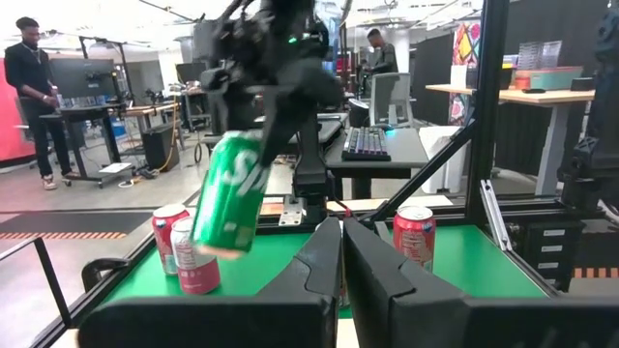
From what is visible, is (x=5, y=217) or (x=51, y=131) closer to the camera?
(x=5, y=217)

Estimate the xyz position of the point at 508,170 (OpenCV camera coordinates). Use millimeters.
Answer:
(2066, -67, 3277)

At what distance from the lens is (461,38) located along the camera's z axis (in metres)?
3.54

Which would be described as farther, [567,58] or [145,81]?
[145,81]

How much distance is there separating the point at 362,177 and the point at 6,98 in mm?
5381

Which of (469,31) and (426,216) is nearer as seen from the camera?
(426,216)

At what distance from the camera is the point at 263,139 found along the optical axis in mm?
310

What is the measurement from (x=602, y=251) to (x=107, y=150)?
5094 millimetres

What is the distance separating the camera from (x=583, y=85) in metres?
2.00

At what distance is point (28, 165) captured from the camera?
15.034ft

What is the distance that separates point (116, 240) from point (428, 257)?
269.9cm

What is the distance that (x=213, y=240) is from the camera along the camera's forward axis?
296 mm

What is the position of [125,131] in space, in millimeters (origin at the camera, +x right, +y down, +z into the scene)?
(-2866, -690, 4764)

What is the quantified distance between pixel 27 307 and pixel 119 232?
2.891ft

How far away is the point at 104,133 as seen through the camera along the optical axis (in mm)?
3985

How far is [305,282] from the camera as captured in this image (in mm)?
62

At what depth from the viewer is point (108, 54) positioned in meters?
4.57
